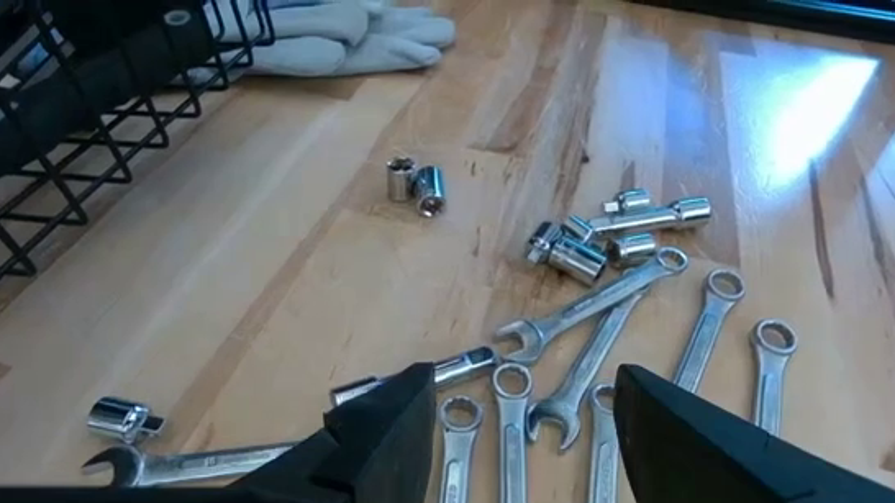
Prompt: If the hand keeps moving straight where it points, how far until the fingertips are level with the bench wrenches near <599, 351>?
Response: 0.123 m

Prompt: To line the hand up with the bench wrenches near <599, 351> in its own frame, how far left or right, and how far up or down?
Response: right: 0.051 m and down: 0.049 m

